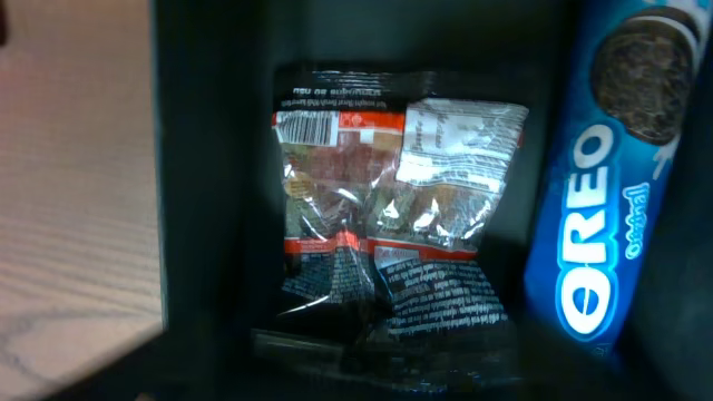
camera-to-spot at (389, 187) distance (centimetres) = 16.1
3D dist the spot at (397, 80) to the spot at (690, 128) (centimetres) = 11.2
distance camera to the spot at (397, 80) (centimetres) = 16.3
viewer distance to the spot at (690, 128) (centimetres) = 13.1
